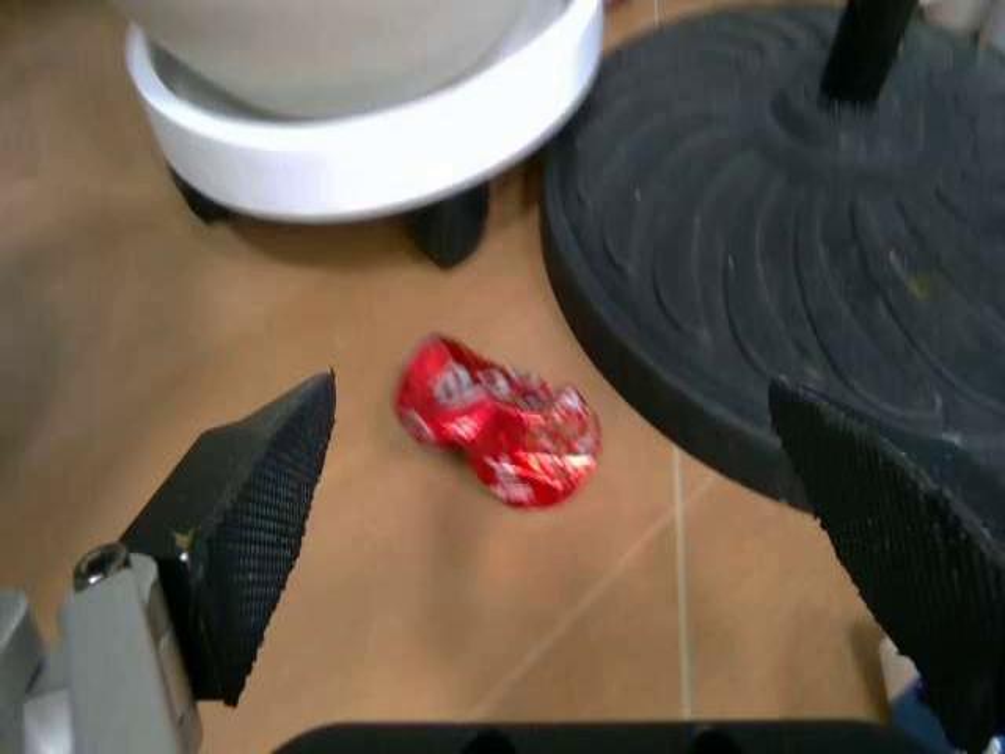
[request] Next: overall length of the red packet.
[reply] I'd put the red packet at 11.7 centimetres.
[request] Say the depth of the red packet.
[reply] 27.3 centimetres or so.
